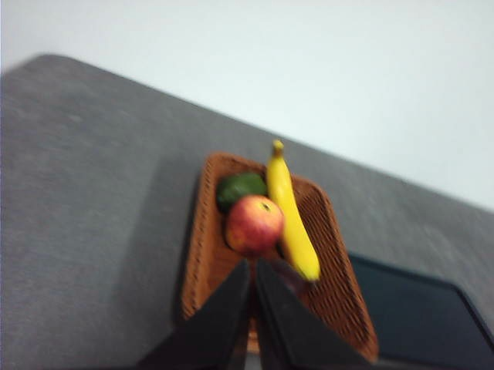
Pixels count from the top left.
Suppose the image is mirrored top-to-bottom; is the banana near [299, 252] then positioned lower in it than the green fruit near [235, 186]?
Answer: No
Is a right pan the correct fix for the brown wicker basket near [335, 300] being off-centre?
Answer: Yes
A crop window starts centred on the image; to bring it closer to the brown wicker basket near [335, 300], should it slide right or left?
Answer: Right
